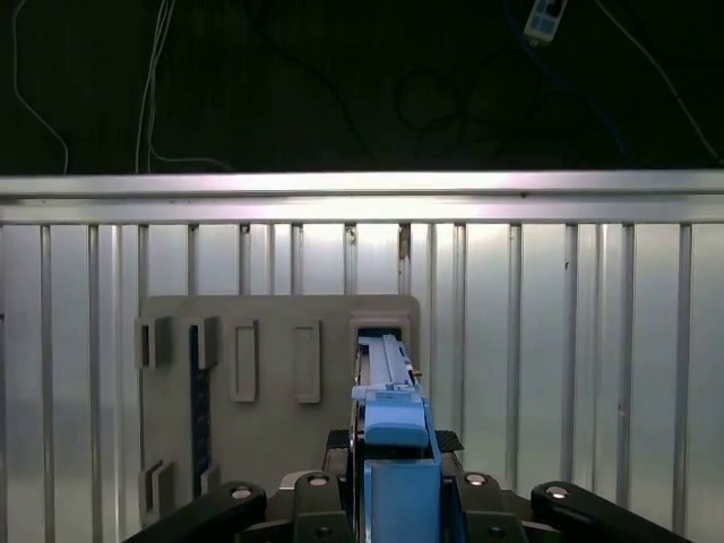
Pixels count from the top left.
Operator: the camera and the disk at pixel (388, 368) less than 10 cm apart? Return a boolean.
Robot: False
Operator: the camera and the point at (533, 243) less than 70 cm apart? Return a boolean.
Robot: True
Operator: the camera and the fixture at pixel (273, 363) less than 10 cm apart? Return a boolean.
Robot: False
Operator: the camera and the point at (188, 351) less than 25 cm apart? Return a boolean.
Robot: False
